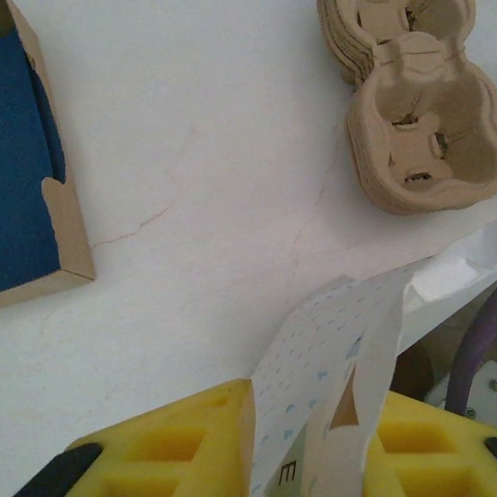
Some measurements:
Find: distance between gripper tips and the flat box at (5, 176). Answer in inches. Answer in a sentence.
The flat box at (5, 176) lies roughly 11.8 inches from the fingertips.
